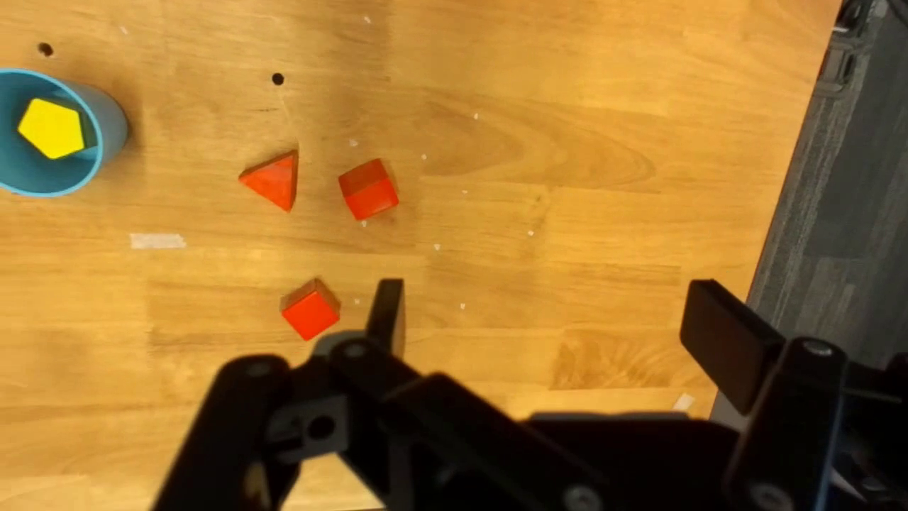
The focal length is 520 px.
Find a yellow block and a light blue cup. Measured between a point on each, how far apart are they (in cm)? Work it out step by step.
Yellow block: pixel (53, 129), depth ~ 36.3 cm
Light blue cup: pixel (110, 125), depth ~ 37.0 cm
Offset across the image ~ 3.5 cm
Depth offset = 37.0 - 36.3 = 0.7 cm
Straight-line distance = sqrt(offset across the image**2 + depth offset**2) = sqrt(3.5**2 + 0.7**2) = 3.6 cm
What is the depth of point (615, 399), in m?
0.597
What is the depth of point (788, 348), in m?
0.119
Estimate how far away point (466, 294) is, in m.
0.518
